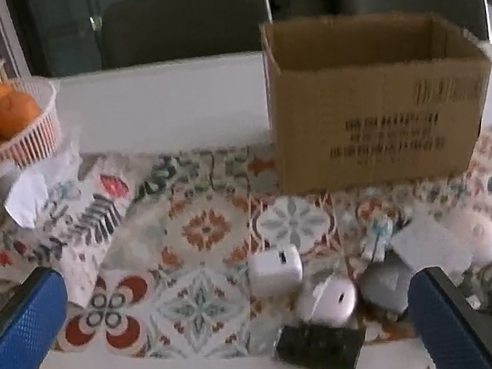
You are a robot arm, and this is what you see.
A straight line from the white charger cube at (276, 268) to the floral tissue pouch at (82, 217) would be 20.0 centimetres long.
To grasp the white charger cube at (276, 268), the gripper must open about 4.6 centimetres.
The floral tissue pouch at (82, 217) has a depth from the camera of 39.3 centimetres.
